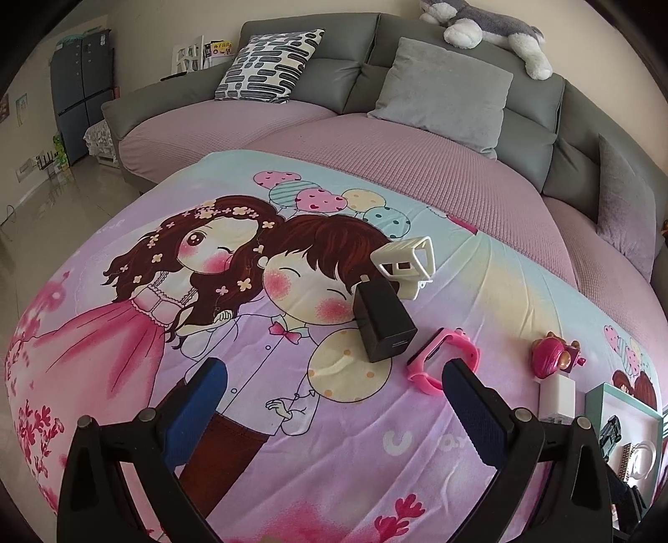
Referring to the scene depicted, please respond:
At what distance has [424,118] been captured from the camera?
58.5cm

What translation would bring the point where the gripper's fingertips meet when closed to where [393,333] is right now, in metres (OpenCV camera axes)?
(0.040, -0.004, 0.034)

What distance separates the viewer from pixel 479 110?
527 millimetres

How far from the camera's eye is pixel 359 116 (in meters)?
0.649

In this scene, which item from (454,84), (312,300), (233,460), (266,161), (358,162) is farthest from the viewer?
(454,84)

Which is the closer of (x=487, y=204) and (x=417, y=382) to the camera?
(x=417, y=382)

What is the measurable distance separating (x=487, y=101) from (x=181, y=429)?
3.011 ft

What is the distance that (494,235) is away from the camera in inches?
13.84

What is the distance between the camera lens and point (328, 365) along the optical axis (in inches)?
7.40

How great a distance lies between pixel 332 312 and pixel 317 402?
7.7 centimetres

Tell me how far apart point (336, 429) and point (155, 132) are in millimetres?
983

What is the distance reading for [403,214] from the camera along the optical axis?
0.313 meters

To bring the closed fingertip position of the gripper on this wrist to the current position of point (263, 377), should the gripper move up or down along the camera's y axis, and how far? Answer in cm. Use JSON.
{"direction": "down", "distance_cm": 3.1}

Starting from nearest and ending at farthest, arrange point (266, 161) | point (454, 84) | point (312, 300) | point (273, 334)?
1. point (273, 334)
2. point (312, 300)
3. point (266, 161)
4. point (454, 84)

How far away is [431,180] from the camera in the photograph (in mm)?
410

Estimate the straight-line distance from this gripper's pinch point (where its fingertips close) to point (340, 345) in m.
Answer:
0.070

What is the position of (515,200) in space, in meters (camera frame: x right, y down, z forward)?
(0.394, -0.187, 0.428)

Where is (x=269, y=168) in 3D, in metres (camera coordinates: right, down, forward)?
(-0.097, -0.182, 0.356)

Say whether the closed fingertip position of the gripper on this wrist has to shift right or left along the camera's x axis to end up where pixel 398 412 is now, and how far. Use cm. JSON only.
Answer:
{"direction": "right", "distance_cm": 4.8}

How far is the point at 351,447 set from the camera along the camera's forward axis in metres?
0.149

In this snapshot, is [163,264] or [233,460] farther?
[163,264]

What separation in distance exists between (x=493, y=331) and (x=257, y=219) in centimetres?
27.5

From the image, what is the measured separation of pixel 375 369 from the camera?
18.9 centimetres

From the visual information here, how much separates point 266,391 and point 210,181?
0.987 ft

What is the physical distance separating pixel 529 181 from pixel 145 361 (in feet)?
3.448

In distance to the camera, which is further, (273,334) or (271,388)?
(273,334)

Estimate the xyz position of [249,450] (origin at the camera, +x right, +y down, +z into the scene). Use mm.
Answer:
(-56, 108, 139)
